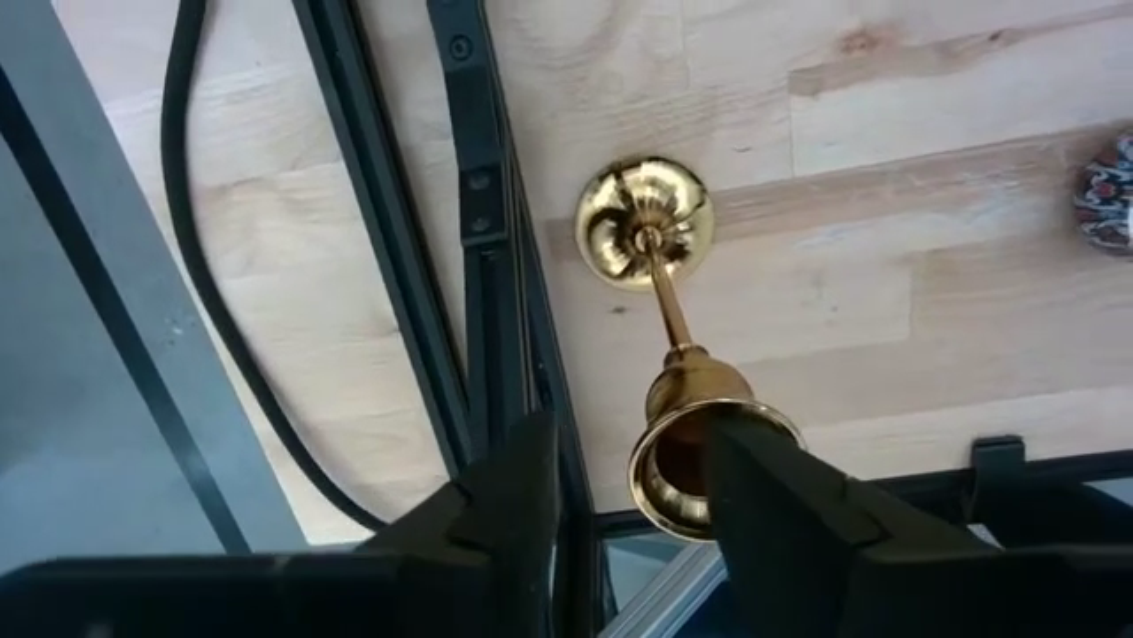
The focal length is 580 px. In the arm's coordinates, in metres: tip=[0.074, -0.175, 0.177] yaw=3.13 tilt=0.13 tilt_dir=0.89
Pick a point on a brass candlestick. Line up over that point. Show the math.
Brass candlestick: at (647, 218)
Where the gripper would land: (623, 196)
Offset right in the image ≈ 0.011 m
Offset up in the image ≈ -0.010 m
Image right, in the arm's axes = (cos(yaw), sin(yaw)) = (cos(3.13), sin(3.13)) = (-1.000, 0.012)
Image up, in the arm's axes = (-sin(yaw), cos(yaw)) = (-0.012, -1.000)
Move = offset right × image right + offset up × image up = 0.011 × (-1.000, 0.012) + (-0.010) × (-0.012, -1.000) = (-0.011, 0.010) m
New position = tip + move = (0.074, -0.175) + (-0.011, 0.010) = (0.063, -0.165) m
Length of the move = √((-0.011)² + 0.010²) = 0.015 m
Lined up before the move (within 0.02 m)? 0.015 < 0.02, so yes
